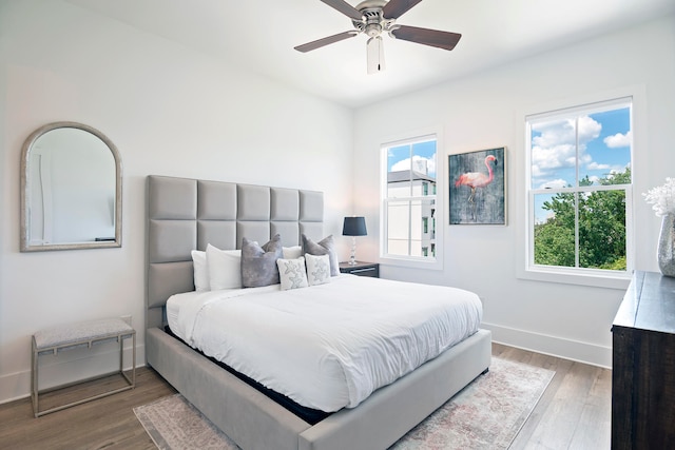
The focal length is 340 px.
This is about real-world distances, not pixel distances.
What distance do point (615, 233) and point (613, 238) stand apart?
0.17 feet

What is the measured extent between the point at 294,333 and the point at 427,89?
3.61m

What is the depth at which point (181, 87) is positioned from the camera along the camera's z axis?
329 centimetres

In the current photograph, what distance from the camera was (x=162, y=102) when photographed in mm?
3166

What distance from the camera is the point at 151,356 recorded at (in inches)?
114

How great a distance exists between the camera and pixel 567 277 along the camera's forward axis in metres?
3.24

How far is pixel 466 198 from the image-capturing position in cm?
392

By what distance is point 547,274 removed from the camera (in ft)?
11.0

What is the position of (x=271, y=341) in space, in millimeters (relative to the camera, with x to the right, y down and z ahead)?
(-357, 634, 1845)

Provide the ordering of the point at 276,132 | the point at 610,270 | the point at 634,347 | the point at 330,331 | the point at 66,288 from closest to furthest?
1. the point at 634,347
2. the point at 330,331
3. the point at 66,288
4. the point at 610,270
5. the point at 276,132

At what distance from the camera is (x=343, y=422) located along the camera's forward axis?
1.58 metres

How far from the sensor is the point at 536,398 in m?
2.47

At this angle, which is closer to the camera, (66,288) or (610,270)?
(66,288)

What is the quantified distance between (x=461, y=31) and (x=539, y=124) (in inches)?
53.6

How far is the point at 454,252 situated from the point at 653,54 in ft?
8.08

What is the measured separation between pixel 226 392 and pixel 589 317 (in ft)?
10.4

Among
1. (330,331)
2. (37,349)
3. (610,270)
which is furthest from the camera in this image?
(610,270)

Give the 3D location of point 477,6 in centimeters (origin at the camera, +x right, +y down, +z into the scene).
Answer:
(107, -168, 262)

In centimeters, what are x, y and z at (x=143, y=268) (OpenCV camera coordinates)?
(-173, 39, 305)

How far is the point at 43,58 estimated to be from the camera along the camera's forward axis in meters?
2.57

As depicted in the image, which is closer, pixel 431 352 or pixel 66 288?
pixel 431 352

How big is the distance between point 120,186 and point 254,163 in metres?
1.39
